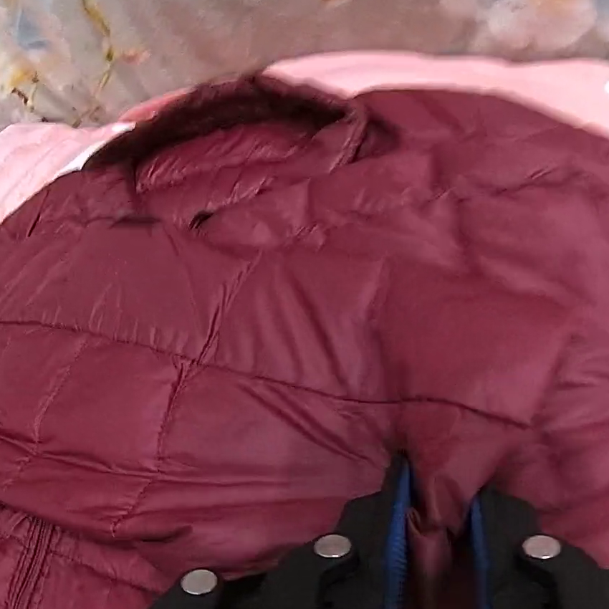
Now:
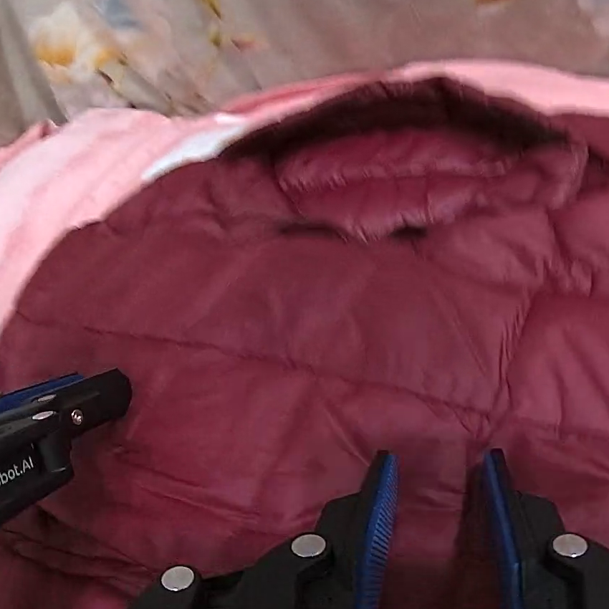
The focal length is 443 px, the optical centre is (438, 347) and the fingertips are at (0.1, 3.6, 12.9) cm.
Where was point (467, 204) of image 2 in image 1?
[261, 186]
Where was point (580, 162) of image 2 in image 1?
[355, 132]
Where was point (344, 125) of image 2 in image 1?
[191, 127]
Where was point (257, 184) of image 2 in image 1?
[114, 187]
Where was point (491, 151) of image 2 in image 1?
[303, 137]
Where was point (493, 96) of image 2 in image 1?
[294, 85]
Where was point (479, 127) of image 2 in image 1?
[296, 115]
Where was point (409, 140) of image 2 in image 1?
[238, 135]
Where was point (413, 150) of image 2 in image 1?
[238, 144]
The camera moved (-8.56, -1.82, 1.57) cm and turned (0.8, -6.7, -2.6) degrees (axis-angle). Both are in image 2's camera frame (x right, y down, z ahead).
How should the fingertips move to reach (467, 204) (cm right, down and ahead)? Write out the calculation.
Match in image 1: (261, 186)
Lens distortion: too large to triangulate
Depth ≈ 22.1 cm
Right of the camera ≈ 1.5 cm
Down from the camera ≈ -7.4 cm
From the fingertips = (right, down, depth) − fingertips = (1.5, -7.4, 22.1) − (0.1, 3.6, 12.9) = (1.4, -11.0, 9.2) cm
Between the fingers? no
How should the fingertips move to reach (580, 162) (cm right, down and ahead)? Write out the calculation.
Match in image 1: (355, 132)
Lens distortion: too large to triangulate
Depth ≈ 19.5 cm
Right of the camera ≈ 6.9 cm
Down from the camera ≈ -9.1 cm
From the fingertips = (right, down, depth) − fingertips = (6.9, -9.1, 19.5) − (0.1, 3.6, 12.9) = (6.8, -12.7, 6.6) cm
Between the fingers? no
